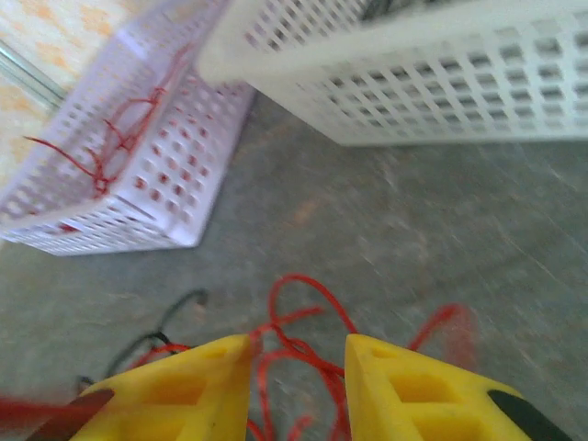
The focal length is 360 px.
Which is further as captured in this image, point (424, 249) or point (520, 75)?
point (424, 249)

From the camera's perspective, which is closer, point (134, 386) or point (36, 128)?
point (134, 386)

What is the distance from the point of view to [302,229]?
0.785 ft

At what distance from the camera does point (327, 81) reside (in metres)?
0.170

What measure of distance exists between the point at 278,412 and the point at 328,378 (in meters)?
0.032

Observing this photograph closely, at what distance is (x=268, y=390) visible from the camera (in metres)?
0.192

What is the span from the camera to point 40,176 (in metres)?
0.405

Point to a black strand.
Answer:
(158, 335)

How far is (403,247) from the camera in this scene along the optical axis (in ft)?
0.637

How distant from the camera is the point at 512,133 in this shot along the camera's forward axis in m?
0.179

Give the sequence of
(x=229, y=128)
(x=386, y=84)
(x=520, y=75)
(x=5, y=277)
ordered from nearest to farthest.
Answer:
(x=520, y=75) < (x=386, y=84) < (x=229, y=128) < (x=5, y=277)

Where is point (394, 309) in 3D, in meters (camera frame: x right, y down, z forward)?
(0.049, 0.046, 0.179)

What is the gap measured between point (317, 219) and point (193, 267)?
109 mm

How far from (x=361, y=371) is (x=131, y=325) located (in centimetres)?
25.8

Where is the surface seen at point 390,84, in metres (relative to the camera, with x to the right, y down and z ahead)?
(0.041, -0.059, 0.159)

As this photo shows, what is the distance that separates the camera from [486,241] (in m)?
0.173

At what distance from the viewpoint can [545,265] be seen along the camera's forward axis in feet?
0.507

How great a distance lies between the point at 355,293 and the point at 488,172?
3.80 inches
